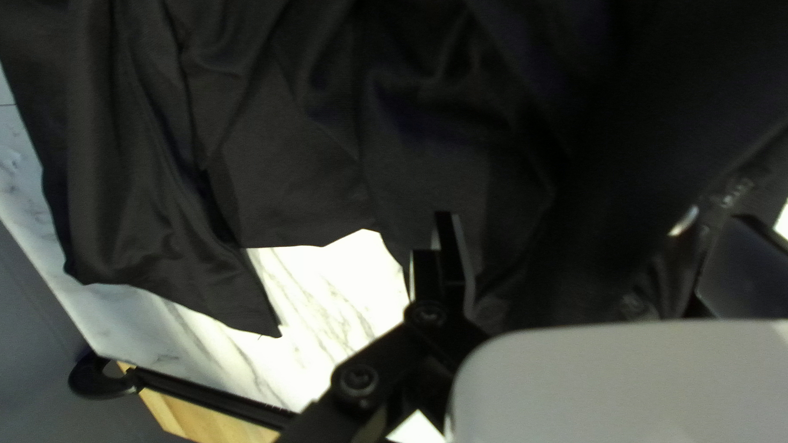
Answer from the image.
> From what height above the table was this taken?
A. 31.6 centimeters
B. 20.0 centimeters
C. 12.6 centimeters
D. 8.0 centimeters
B. 20.0 centimeters
